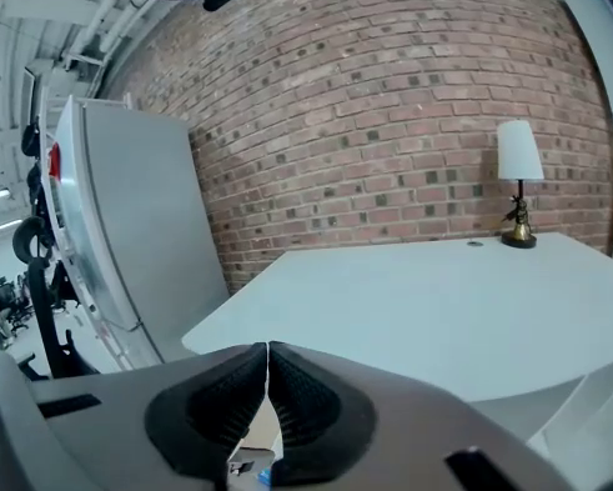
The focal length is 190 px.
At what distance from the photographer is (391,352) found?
26.8 cm

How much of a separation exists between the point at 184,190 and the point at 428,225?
1.008 meters

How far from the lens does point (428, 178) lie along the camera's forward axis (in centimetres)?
60.7

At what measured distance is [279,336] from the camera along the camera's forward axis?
0.333 metres

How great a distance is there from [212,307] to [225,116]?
0.927 meters

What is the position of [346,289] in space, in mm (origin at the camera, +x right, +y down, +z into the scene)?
(102, 109, 470)

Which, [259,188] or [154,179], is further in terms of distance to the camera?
[259,188]

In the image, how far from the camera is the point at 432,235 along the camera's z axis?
0.662 metres

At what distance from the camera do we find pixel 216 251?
0.888 meters

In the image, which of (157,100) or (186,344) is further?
(157,100)

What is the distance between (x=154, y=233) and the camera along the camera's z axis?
21.80 inches

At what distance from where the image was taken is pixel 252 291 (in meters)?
0.513

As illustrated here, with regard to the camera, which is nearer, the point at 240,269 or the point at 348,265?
the point at 348,265

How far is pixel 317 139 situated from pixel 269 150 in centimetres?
20.7

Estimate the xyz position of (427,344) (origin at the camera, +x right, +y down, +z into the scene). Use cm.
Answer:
(20.0, 15.6, 26.7)

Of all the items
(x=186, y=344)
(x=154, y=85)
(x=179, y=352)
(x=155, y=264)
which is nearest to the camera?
(x=186, y=344)

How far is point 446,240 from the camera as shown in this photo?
0.644m

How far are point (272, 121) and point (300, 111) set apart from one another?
12.1 cm

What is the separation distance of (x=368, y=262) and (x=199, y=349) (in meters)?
0.519

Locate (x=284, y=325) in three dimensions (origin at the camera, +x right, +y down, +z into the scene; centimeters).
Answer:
(-4.2, 16.3, 36.5)

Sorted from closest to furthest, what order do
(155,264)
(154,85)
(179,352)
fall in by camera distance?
(155,264) → (179,352) → (154,85)

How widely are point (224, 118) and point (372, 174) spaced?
69.8 cm

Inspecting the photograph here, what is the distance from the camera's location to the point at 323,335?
1.074ft
